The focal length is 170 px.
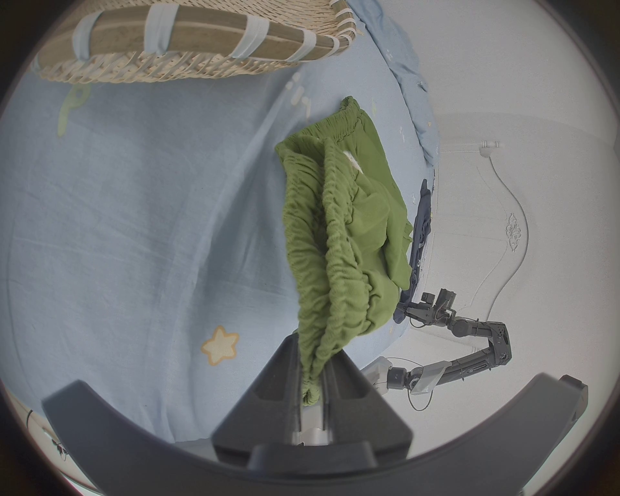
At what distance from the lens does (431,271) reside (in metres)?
0.875

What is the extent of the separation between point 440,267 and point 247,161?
3.670ft

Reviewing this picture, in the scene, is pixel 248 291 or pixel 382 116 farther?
pixel 382 116

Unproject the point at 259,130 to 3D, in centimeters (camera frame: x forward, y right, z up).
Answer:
(11.3, -4.0, 9.3)

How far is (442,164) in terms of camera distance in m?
0.959

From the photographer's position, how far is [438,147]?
69.3cm

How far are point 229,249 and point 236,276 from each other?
0.022m

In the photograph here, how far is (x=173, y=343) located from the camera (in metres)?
0.086

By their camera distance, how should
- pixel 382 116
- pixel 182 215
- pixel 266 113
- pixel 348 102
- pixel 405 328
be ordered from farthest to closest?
pixel 405 328 > pixel 382 116 > pixel 348 102 > pixel 266 113 > pixel 182 215

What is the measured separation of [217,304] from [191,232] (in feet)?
0.184

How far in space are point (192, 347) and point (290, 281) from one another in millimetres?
105

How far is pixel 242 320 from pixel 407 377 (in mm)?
587

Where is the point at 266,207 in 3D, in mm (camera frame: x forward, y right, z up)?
(134, -36, 34)

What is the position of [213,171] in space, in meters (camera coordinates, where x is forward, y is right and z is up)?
(0.098, -0.065, 0.052)

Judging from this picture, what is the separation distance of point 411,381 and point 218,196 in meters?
0.642

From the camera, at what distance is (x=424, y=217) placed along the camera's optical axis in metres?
0.724

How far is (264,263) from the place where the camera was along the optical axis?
0.462 feet

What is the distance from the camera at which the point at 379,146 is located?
229 millimetres

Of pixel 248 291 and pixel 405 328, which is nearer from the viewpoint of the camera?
pixel 248 291

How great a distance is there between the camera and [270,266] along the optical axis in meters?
0.146

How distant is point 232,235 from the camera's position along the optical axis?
116 millimetres

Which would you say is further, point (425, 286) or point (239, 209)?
point (425, 286)

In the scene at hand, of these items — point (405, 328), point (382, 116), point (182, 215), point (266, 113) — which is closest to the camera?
point (182, 215)
